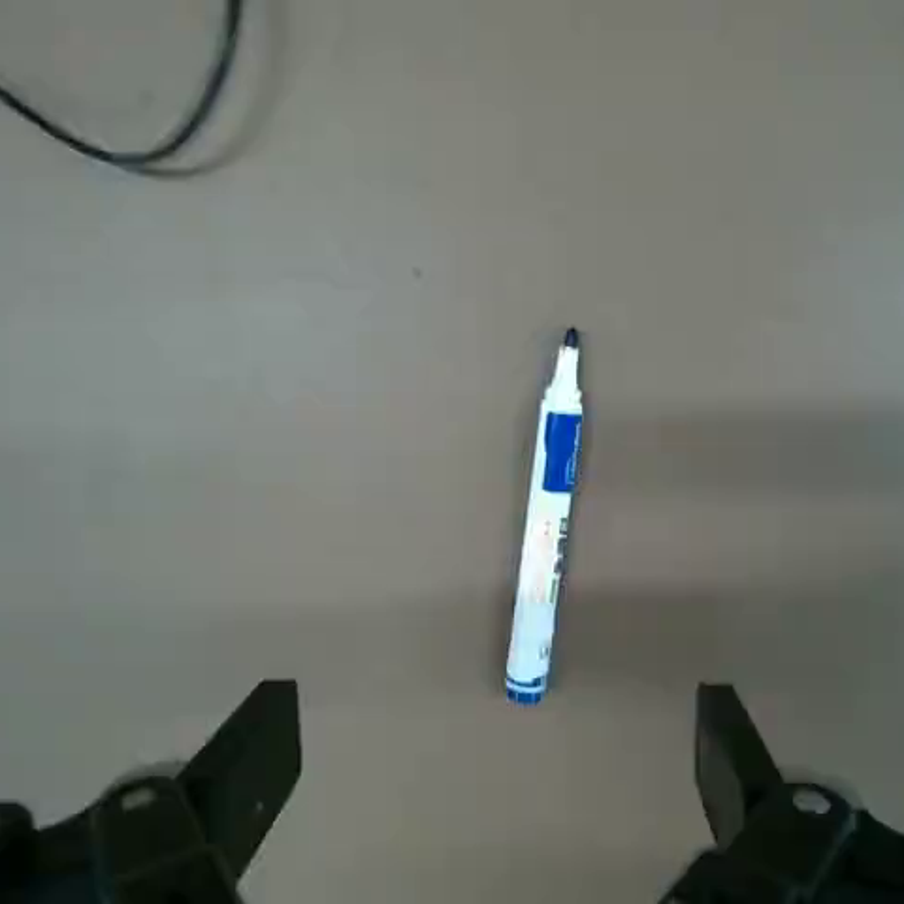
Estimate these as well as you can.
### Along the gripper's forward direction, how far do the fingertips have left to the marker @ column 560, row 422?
~0.109 m

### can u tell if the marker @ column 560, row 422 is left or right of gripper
Right

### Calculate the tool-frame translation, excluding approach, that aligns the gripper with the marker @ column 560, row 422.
0.014 m to the right / 0.051 m up

